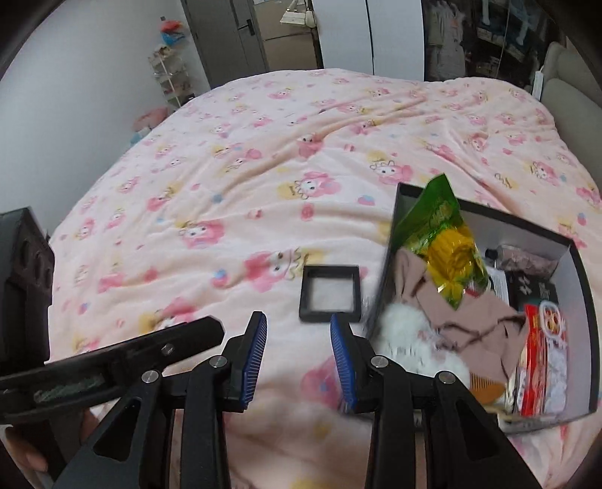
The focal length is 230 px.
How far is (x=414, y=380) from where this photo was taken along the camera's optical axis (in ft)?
0.216

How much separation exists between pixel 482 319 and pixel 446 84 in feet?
3.401

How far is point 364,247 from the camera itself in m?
0.316

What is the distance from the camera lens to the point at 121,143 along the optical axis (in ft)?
4.881

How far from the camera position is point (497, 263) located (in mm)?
222

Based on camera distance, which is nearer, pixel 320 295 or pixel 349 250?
pixel 320 295

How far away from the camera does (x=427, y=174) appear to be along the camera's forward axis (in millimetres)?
371

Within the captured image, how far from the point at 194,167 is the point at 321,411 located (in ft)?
1.904

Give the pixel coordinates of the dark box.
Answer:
(579, 301)

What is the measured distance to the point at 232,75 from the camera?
1.998 meters

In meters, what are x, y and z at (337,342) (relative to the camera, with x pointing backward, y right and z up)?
(-0.100, 0.018, -0.039)

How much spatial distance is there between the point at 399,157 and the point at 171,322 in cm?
50.3

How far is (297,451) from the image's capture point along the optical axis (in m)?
0.163

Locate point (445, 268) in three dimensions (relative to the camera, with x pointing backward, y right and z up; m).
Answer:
(-0.212, 0.157, -0.012)

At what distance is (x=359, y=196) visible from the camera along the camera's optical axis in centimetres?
36.3

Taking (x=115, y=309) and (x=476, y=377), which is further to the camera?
(x=115, y=309)

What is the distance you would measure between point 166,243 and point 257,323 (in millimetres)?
341

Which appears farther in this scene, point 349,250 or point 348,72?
point 348,72

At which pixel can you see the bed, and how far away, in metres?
[263, 158], 0.450 metres
